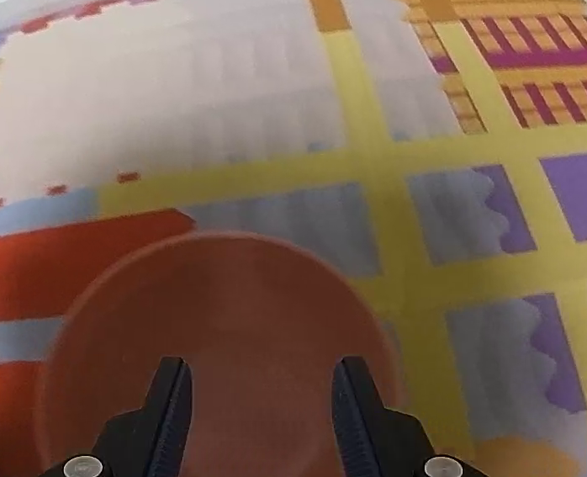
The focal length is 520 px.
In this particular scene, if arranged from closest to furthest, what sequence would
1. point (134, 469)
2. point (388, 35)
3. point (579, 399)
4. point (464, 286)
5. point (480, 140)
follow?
1. point (134, 469)
2. point (579, 399)
3. point (464, 286)
4. point (480, 140)
5. point (388, 35)

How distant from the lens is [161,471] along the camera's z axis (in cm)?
8.3

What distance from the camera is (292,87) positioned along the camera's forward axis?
1.101ft

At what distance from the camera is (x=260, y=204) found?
0.289 meters

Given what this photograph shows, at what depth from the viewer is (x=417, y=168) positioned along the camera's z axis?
0.293 metres

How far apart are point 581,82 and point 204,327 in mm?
308

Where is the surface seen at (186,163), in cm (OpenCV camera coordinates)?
(-6.5, -4.6, 30.9)

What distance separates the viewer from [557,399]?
21.7 centimetres

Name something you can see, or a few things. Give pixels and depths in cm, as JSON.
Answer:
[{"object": "terracotta-pink bowl", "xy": [220, 368], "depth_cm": 22.3}, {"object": "colourful cloth", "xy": [237, 108], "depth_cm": 33.0}]

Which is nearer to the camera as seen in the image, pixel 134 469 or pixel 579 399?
pixel 134 469

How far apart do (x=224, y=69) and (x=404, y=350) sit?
22.9 centimetres

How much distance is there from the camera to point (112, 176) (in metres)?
0.309

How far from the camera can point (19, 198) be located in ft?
1.009

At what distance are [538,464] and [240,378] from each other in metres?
0.143

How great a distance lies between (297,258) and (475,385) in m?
0.108

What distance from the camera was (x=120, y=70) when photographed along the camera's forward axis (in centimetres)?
36.0

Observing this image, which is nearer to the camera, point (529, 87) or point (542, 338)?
point (542, 338)

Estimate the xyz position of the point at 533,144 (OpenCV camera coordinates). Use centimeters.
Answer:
(15.1, -5.8, 29.6)
